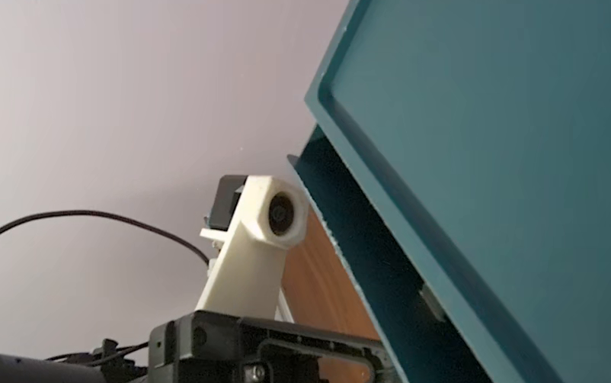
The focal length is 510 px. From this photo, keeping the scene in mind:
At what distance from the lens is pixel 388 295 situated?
0.167 metres

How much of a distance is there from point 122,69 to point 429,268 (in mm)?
538

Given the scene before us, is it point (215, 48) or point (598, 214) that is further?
point (215, 48)

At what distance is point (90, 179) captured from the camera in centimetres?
63.9

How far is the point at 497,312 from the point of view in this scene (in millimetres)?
122

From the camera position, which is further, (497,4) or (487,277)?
(497,4)

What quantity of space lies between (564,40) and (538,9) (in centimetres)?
1.4

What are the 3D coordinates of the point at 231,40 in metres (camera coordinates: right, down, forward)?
(-0.089, -0.164, 0.606)

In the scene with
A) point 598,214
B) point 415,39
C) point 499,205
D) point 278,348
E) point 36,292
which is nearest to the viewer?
point 598,214

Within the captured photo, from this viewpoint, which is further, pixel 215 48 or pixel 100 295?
pixel 100 295

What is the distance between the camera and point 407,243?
0.148 m

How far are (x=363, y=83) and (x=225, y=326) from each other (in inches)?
4.51

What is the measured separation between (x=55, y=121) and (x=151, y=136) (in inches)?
4.44

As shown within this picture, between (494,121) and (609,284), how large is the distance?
2.01 inches

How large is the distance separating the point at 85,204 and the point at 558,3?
0.630 m

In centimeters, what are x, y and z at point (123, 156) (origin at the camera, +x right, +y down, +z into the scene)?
(-23.3, -4.0, 63.7)

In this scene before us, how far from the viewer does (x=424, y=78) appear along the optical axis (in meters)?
0.170

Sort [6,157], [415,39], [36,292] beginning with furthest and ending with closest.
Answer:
[36,292] → [6,157] → [415,39]

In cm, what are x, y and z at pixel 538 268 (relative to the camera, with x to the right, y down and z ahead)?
(5.1, 1.6, 11.8)

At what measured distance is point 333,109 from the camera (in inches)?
8.44

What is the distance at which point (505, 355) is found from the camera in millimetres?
112

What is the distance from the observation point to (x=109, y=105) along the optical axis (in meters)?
0.604

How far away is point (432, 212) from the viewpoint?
151mm
